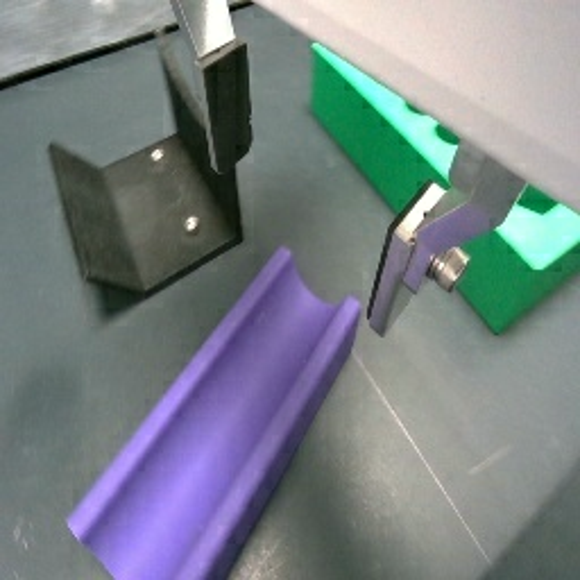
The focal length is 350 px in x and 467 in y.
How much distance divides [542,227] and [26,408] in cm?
31.5

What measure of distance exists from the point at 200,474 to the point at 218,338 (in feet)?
0.169

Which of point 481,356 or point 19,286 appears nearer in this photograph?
point 481,356

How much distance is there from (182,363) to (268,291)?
0.066 metres

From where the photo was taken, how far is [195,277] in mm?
254

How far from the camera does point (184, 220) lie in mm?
271

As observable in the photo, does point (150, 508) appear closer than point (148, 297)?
Yes

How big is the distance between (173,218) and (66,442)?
13.5 cm

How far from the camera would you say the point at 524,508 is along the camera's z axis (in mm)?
180

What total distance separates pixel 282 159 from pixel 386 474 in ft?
0.698

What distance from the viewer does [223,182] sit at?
0.818 feet

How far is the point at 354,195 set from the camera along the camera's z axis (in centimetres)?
29.2

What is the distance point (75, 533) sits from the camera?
0.146 m

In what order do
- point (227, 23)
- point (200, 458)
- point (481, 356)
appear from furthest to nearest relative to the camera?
point (481, 356) > point (200, 458) > point (227, 23)

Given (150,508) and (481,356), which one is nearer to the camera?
(150,508)

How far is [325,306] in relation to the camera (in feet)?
0.715

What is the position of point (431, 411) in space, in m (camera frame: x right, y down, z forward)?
(0.086, 0.053, 0.205)

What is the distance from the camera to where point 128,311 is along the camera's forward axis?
0.241 metres

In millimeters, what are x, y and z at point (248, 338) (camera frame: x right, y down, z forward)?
(-20, 21, 201)

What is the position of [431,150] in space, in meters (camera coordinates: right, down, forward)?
(0.100, -0.071, 0.237)

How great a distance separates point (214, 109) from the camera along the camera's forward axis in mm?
154

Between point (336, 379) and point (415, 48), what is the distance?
167mm

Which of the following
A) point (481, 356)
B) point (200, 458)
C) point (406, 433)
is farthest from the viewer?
point (481, 356)
